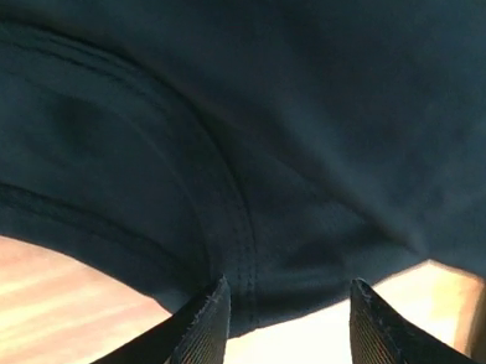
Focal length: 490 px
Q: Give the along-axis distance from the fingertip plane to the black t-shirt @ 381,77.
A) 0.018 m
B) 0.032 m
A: B
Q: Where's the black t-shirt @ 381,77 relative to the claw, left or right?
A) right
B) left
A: A
